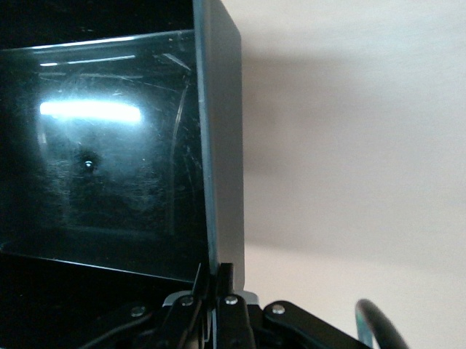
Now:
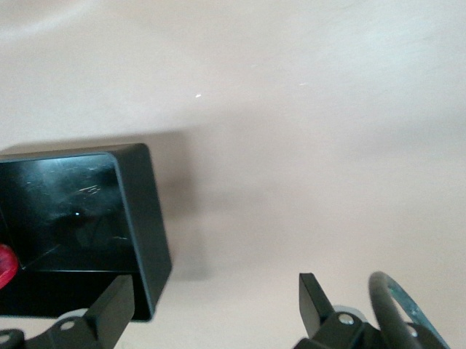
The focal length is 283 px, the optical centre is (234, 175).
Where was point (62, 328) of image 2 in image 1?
on the gripper
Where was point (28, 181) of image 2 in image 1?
out of view
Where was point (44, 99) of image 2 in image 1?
out of view
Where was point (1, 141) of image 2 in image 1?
out of view
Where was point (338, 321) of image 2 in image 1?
on the gripper
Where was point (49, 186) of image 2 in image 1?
out of view
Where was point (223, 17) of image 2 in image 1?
out of view
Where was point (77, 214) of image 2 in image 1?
out of view
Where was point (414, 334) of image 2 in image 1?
on the gripper
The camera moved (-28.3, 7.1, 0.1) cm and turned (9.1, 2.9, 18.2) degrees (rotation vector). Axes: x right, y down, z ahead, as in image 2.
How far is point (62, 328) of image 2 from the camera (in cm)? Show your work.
Same point in image 1: it moves with the camera, so can't triangulate
Depth ≈ 10.1 cm
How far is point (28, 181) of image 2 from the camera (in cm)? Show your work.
Same point in image 1: out of view, so can't triangulate
Depth ≈ 44.2 cm
